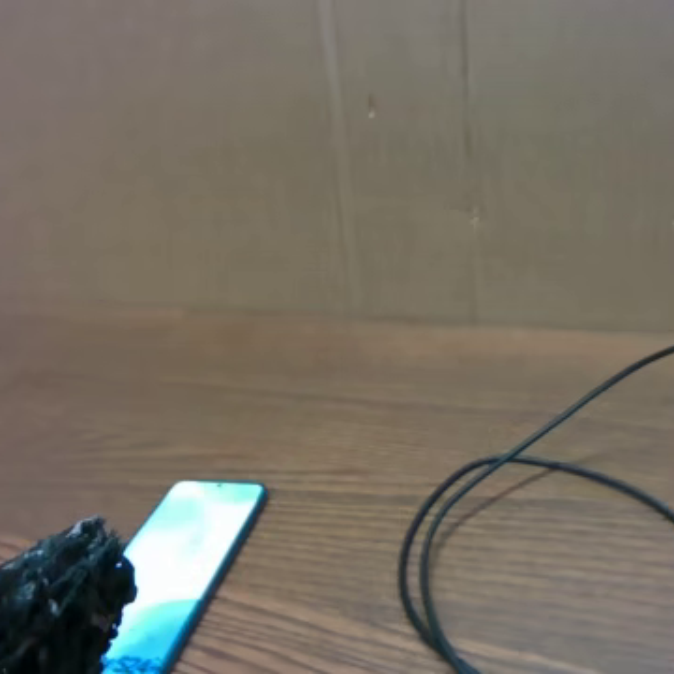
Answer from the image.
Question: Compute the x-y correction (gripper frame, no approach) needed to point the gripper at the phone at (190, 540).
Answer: 15.5 cm left and 21.7 cm down.

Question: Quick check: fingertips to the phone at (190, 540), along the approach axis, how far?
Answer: 23.2 cm.

